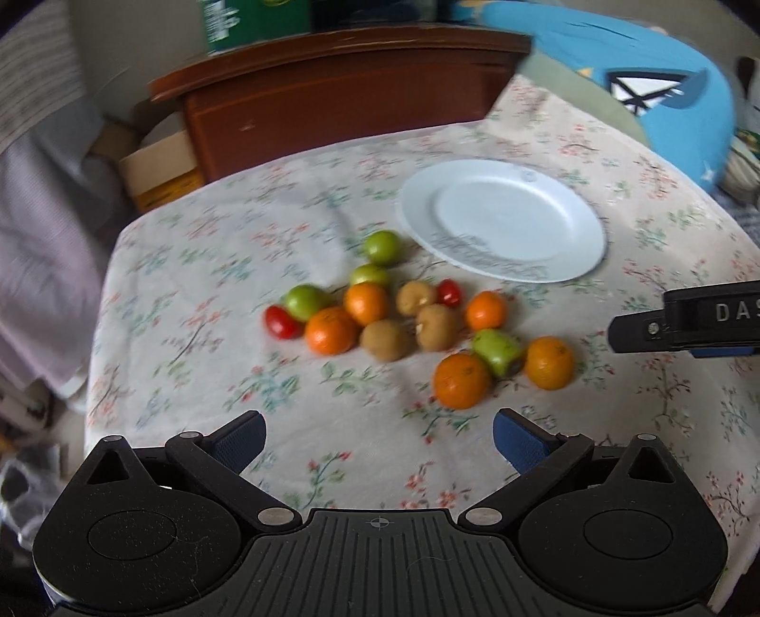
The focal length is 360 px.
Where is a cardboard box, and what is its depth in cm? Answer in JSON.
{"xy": [162, 172], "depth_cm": 43.8}
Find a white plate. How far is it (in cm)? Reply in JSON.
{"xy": [505, 221], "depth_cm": 31.7}
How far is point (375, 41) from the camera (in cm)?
30.6
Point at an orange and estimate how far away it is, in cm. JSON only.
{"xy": [460, 378], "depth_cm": 19.3}
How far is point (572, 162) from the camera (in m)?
0.378
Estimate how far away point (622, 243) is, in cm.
30.1
